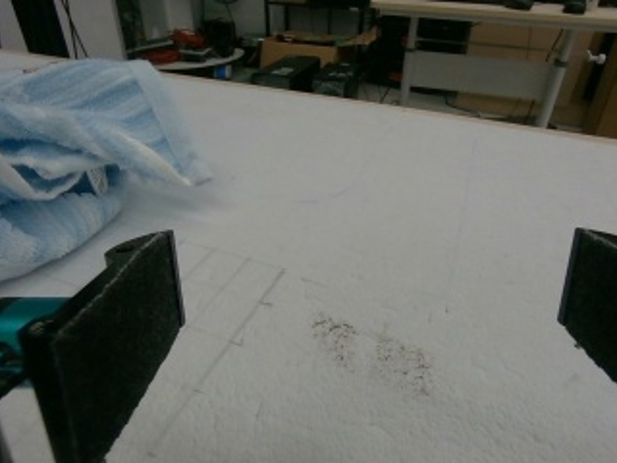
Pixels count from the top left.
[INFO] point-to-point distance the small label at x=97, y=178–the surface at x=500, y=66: 177.2 cm
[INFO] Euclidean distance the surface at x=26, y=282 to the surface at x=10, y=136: 6.7 cm
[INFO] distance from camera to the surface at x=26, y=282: 19.3 cm
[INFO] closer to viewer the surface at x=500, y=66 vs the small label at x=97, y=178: The small label at x=97, y=178
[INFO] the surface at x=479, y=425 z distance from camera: 13.6 cm
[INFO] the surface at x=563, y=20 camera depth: 113.7 cm
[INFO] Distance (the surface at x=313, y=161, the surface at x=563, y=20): 122.3 cm
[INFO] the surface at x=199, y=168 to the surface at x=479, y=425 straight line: 18.5 cm
